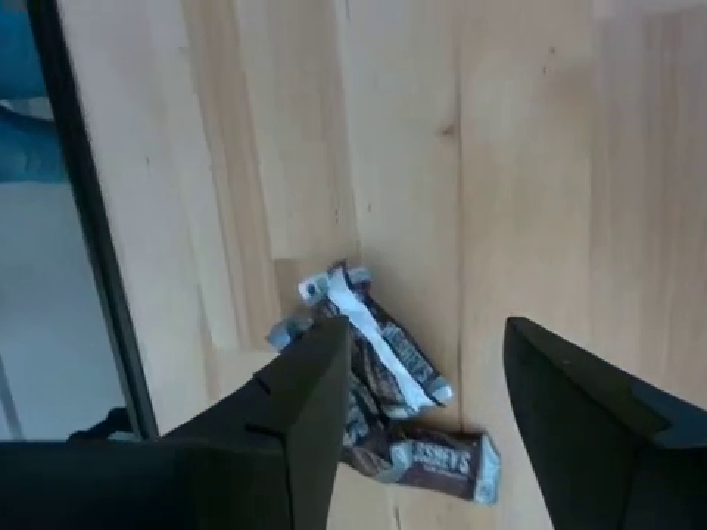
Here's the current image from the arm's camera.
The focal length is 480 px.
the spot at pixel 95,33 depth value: 22.7cm
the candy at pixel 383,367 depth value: 19.1cm
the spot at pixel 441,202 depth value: 18.2cm
